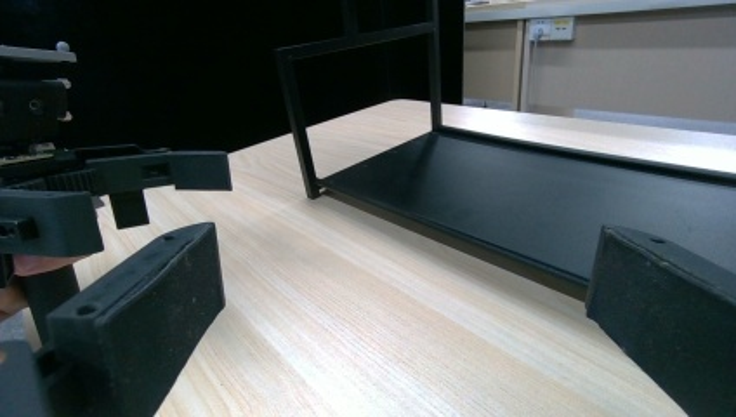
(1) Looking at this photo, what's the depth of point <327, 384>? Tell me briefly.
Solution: 0.21m or so.
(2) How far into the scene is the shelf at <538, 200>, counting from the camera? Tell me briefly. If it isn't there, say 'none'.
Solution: 0.35m.
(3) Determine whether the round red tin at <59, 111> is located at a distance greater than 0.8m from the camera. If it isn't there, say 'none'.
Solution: none
